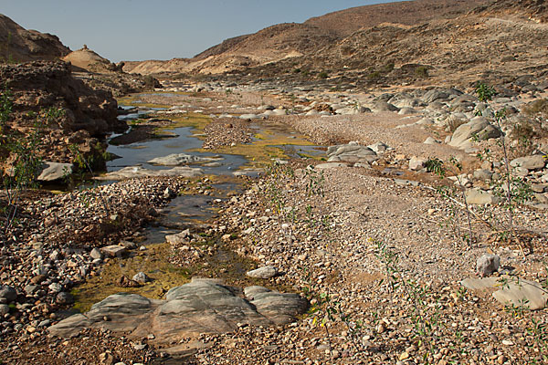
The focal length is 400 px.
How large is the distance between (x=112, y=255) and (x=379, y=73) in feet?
119

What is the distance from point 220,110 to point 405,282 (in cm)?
2257

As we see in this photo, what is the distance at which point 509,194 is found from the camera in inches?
282

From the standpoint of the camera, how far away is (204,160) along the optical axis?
13398 millimetres

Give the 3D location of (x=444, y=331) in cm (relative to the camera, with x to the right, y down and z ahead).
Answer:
(186, 163, 440)

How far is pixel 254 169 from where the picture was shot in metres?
12.3

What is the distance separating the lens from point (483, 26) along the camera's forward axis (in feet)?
133

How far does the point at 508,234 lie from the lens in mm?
6230

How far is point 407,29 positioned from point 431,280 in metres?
51.9

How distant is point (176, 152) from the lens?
15.0m

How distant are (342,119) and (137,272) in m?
14.7

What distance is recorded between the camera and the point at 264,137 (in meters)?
17.5

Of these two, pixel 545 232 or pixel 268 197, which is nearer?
pixel 545 232

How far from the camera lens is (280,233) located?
7309 mm

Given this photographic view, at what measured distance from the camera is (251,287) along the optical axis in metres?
5.63

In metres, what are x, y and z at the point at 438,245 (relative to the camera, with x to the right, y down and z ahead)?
(2.55, 0.97, 6.25)

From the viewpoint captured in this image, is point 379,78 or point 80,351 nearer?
point 80,351

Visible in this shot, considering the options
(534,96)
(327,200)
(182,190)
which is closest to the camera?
(327,200)

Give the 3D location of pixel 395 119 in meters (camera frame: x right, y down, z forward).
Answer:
(5.53, -2.84, 18.31)

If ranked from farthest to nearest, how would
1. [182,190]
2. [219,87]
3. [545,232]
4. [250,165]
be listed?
[219,87] > [250,165] > [182,190] > [545,232]

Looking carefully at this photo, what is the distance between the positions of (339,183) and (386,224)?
103 inches

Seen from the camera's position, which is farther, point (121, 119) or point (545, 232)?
point (121, 119)

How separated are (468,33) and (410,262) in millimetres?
42195
